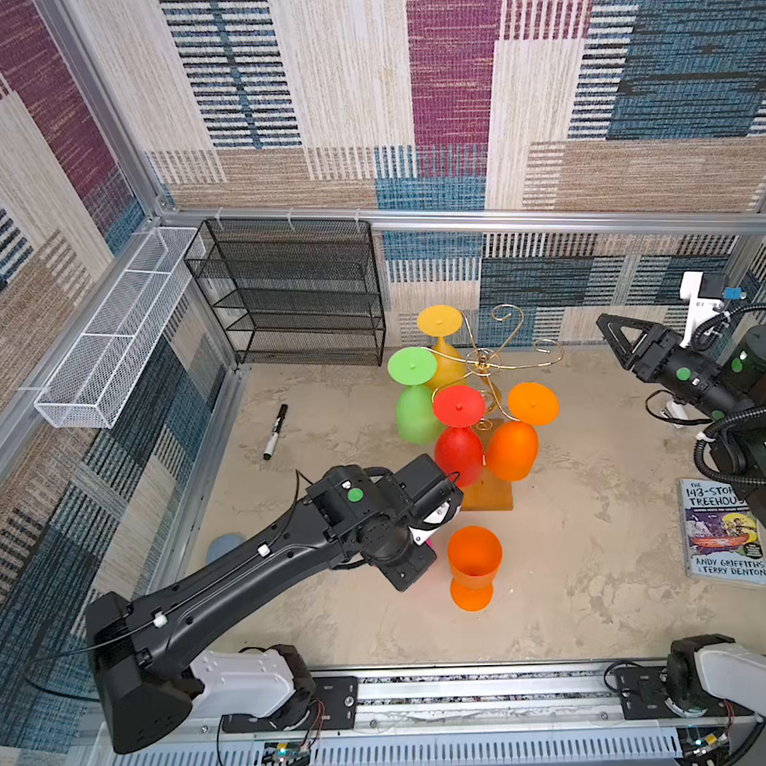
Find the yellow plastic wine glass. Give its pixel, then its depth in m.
(442, 321), 0.802 m
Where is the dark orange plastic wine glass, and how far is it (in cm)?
(475, 555), 79.6 cm
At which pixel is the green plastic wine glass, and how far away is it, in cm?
(412, 367), 74.2 cm
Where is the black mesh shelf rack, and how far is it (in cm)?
(259, 277), 109.1 cm
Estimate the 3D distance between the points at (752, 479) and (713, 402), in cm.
9.8
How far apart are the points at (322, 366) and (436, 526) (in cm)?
72.4
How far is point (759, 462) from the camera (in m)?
0.488
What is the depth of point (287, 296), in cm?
114.0
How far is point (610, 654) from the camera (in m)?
0.796
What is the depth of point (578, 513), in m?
0.954
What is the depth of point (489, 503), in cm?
95.1
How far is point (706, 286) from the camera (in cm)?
56.6
